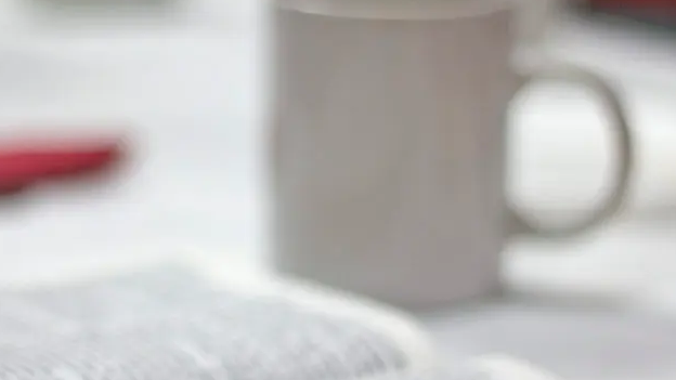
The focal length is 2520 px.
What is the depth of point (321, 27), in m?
0.818
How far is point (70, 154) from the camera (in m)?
1.012
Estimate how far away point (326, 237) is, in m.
0.830
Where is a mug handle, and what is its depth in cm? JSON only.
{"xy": [620, 145], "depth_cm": 84.2}
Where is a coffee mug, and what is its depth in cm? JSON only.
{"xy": [403, 135], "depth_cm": 81.9}
